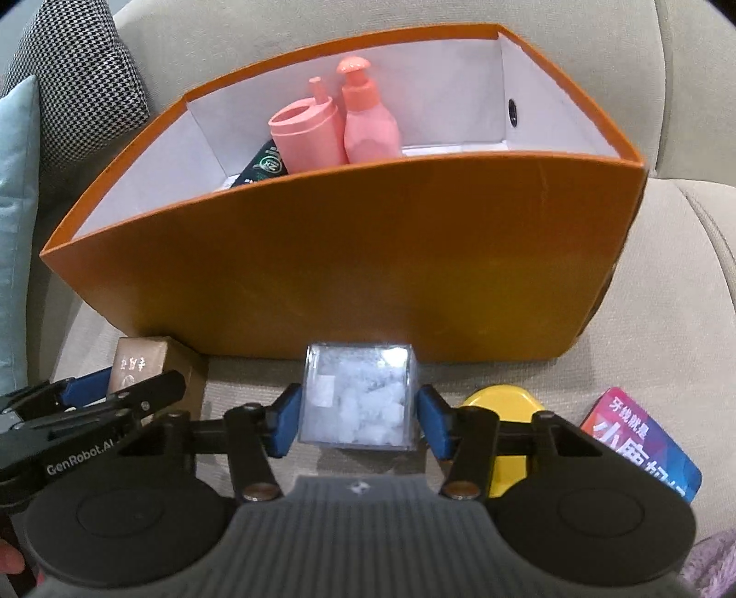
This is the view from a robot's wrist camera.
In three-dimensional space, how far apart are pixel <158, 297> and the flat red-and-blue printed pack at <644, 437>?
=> ~11.3 inches
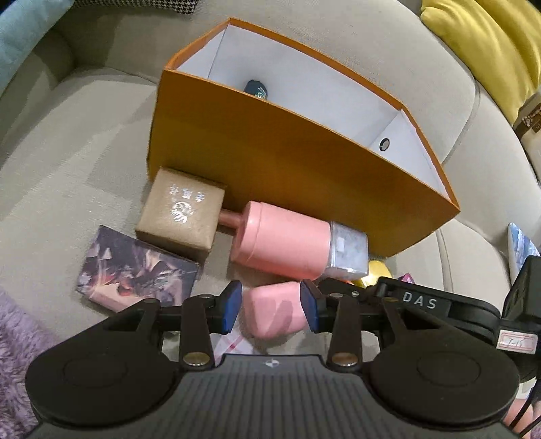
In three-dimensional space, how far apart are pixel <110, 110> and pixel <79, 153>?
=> ~2.8 inches
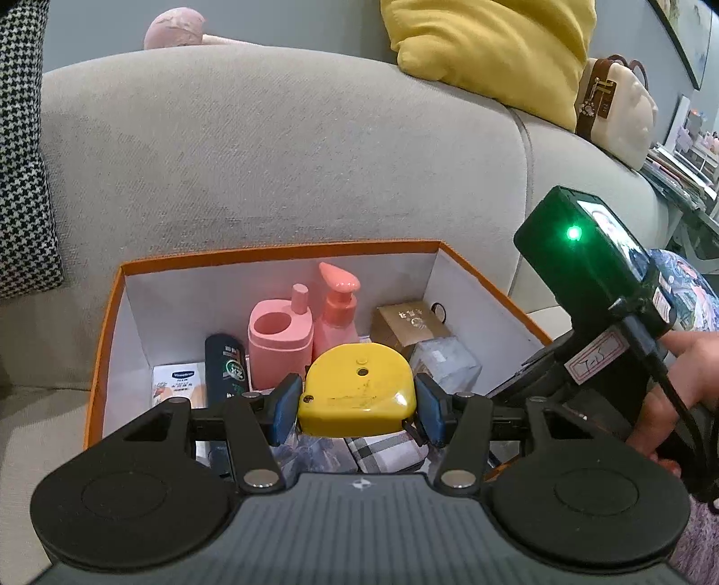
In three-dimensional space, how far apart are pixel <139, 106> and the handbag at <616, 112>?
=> ~30.6 inches
